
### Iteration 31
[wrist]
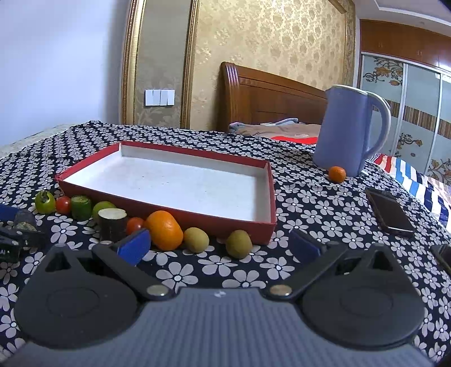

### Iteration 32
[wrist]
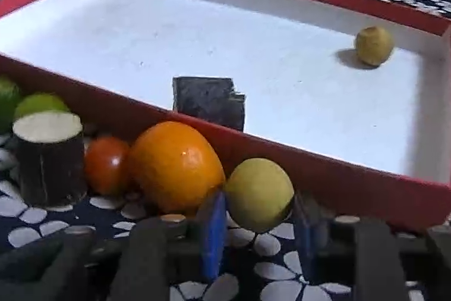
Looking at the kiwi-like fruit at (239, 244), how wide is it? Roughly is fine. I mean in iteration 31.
It's about 3 cm across.

